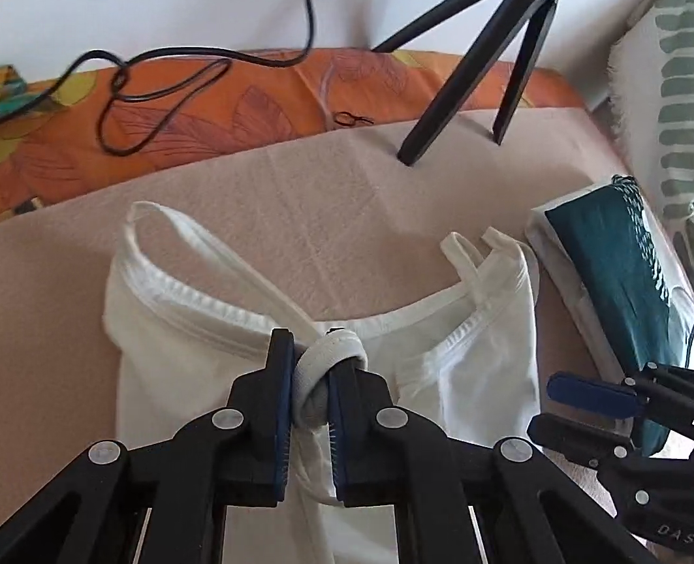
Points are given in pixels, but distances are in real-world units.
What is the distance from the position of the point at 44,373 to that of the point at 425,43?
410mm

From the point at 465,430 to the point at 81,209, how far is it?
0.210 meters

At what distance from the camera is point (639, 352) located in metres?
0.224

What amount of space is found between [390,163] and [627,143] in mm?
601

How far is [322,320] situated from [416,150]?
13.9 centimetres

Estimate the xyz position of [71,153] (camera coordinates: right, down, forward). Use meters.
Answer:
(-0.141, -0.063, 0.163)

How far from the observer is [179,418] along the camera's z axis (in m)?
0.138

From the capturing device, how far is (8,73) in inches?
5.50

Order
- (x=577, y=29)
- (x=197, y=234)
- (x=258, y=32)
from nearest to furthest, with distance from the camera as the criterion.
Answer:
1. (x=197, y=234)
2. (x=258, y=32)
3. (x=577, y=29)

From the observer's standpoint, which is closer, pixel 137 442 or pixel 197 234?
pixel 137 442

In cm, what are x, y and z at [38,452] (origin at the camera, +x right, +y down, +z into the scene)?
(-11.9, 7.3, 11.4)

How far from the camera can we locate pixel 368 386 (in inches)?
3.91

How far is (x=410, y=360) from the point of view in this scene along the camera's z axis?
0.185m

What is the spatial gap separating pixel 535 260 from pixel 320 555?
0.800 ft

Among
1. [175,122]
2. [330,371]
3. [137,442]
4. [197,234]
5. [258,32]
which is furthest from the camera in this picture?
[258,32]

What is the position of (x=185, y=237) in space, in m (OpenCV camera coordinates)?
(-0.073, -0.019, 0.170)

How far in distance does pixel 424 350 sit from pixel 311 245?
0.255ft

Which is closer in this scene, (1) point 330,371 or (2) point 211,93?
(1) point 330,371

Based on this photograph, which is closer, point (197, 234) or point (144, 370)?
point (144, 370)

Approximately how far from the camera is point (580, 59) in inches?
22.44

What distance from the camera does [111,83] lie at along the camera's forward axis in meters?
0.186

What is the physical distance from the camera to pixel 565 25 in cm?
43.2

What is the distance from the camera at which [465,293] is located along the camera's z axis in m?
0.217
